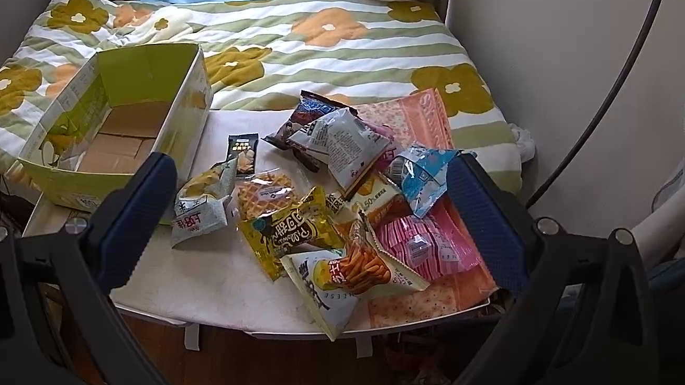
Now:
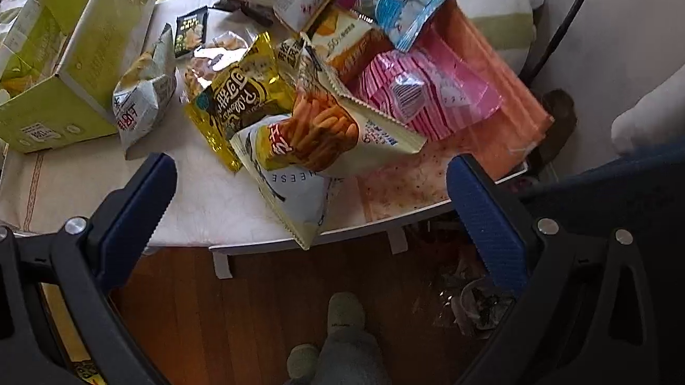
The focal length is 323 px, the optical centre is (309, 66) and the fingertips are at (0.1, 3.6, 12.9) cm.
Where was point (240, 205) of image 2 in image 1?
[276, 305]
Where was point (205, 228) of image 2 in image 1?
[243, 318]
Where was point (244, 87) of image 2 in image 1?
[301, 225]
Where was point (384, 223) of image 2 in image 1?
[382, 330]
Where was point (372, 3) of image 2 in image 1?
[401, 175]
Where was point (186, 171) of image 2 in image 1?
[231, 274]
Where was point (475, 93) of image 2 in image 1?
[462, 253]
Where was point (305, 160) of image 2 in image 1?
[351, 288]
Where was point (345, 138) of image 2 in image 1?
[381, 278]
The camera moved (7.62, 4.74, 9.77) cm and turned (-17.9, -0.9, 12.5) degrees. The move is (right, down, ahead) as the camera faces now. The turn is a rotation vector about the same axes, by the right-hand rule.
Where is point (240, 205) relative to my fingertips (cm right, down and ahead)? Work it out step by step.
Match in image 1: (276, 305)
Lens distortion: too large to triangulate
Estimated depth ≈ 26.1 cm
Right of the camera ≈ -6.1 cm
Down from the camera ≈ 12.2 cm
From the fingertips = (right, down, depth) - fingertips = (-6.1, 12.2, 26.1) - (0.1, 3.6, 12.9) = (-6.2, 8.6, 13.2) cm
If I closed now, would that point be between the fingertips? no
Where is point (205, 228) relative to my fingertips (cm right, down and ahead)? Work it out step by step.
Match in image 1: (243, 318)
Lens distortion: too large to triangulate
Estimated depth ≈ 25.1 cm
Right of the camera ≈ -9.3 cm
Down from the camera ≈ 14.5 cm
From the fingertips = (right, down, depth) - fingertips = (-9.3, 14.5, 25.1) - (0.1, 3.6, 12.9) = (-9.4, 10.9, 12.2) cm
If I closed now, would that point be between the fingertips? no
